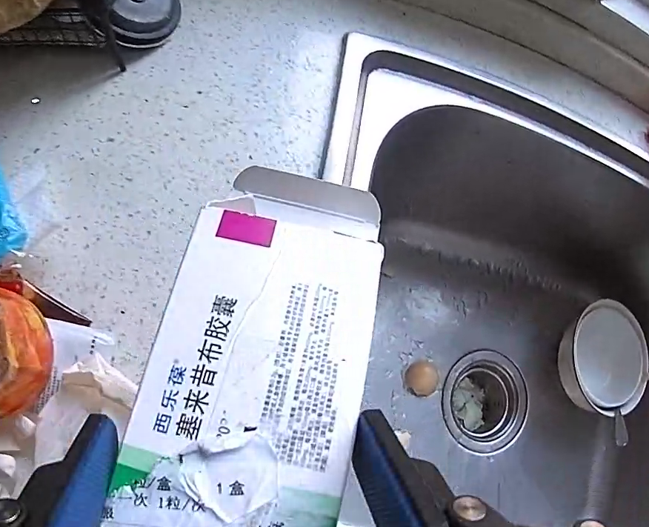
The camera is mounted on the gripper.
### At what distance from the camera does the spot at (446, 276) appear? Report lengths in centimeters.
45.1cm

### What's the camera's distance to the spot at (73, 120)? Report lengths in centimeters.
24.4cm

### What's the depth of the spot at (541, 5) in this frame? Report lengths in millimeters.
299mm

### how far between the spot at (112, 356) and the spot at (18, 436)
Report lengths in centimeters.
6.2cm

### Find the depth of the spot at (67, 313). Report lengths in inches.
7.7in

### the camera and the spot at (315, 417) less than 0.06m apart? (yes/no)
no

